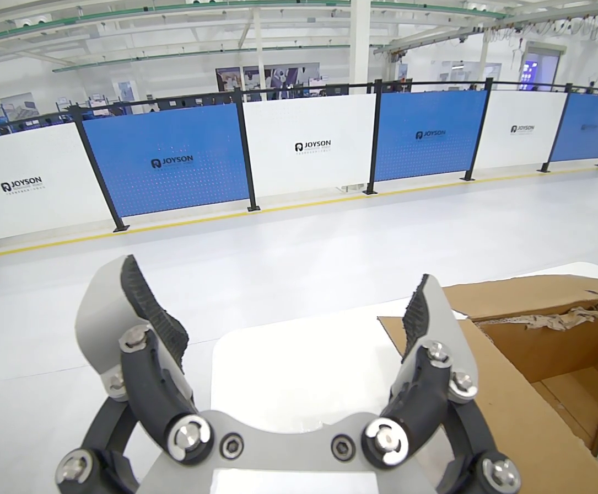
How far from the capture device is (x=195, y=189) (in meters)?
2.665

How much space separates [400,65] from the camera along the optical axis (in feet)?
28.755

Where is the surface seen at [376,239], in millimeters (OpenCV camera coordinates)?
(618, -60, 2162)

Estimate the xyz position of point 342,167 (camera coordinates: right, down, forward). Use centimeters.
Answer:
(47.3, -86.3, 295.7)

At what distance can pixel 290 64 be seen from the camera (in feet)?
27.686

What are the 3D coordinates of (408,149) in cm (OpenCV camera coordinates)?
(122.2, -108.6, 306.1)

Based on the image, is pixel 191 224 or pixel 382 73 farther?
pixel 382 73

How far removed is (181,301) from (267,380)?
4.503 feet

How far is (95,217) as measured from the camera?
2524 millimetres

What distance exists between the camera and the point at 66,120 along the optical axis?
7.242 feet

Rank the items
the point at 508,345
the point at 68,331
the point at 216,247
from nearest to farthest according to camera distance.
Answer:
1. the point at 508,345
2. the point at 68,331
3. the point at 216,247

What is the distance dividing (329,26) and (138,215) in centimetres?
869.8

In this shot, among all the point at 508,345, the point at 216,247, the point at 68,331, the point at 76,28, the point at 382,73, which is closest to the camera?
the point at 508,345

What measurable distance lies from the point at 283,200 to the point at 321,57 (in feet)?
25.715

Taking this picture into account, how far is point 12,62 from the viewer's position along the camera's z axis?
6.520 meters

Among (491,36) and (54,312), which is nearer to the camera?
(54,312)

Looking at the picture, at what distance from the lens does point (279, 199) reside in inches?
117.17

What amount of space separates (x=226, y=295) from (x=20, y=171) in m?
2.402

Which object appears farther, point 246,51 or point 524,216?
point 246,51

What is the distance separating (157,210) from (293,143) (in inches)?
60.78

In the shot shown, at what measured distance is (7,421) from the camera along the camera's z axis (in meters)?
0.917

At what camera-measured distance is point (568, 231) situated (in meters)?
2.172

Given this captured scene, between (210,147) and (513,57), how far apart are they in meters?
10.972
